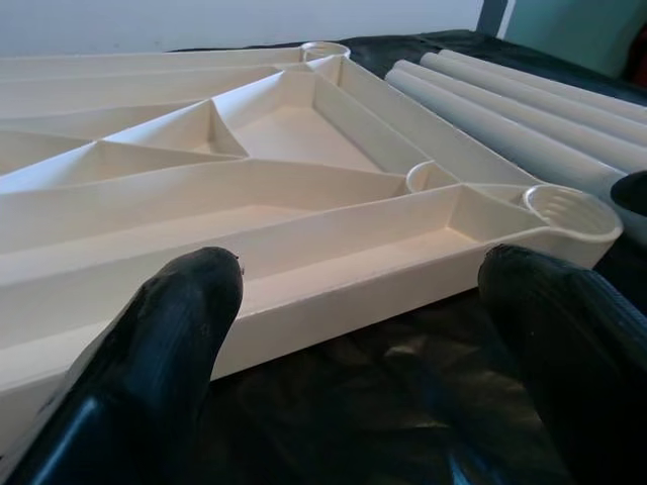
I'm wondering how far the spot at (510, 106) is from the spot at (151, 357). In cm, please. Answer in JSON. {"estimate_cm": 36.2}
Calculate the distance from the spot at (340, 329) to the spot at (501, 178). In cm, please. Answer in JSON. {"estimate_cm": 13.5}
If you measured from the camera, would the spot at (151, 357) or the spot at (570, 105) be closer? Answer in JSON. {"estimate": "spot at (151, 357)"}
